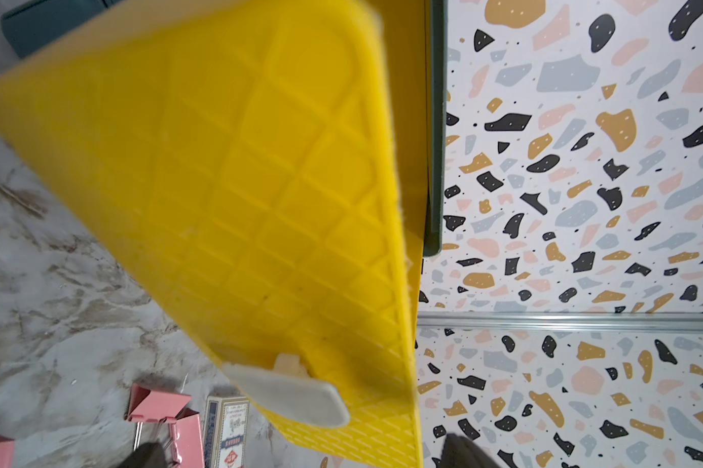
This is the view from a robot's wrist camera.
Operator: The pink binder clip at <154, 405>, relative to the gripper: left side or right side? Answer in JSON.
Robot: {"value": "left"}
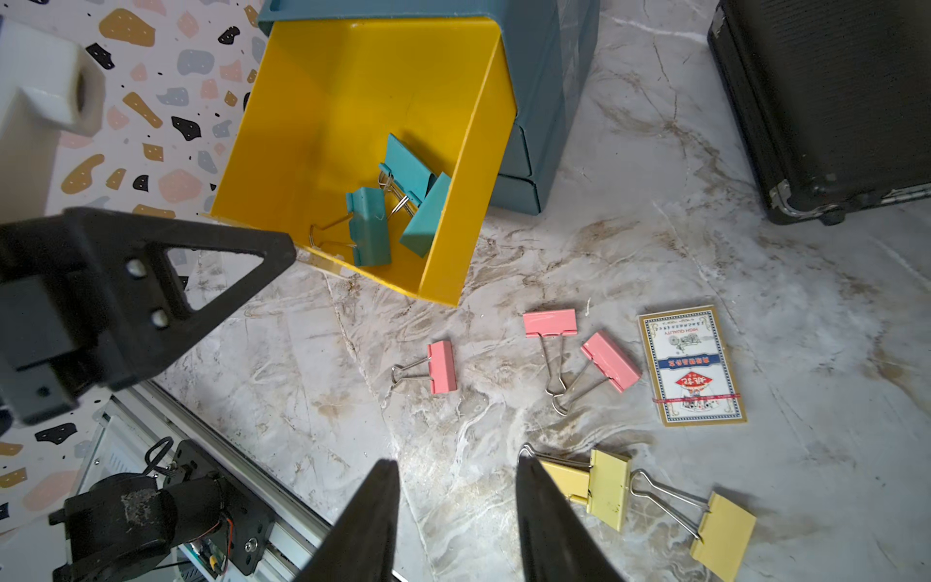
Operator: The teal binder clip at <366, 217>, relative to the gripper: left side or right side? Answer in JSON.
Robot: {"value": "left"}
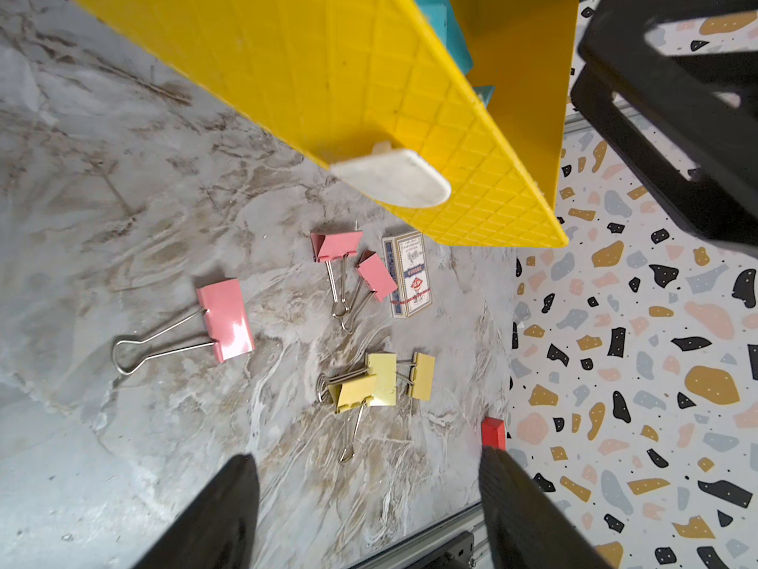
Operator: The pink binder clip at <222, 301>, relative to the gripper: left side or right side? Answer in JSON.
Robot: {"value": "left"}
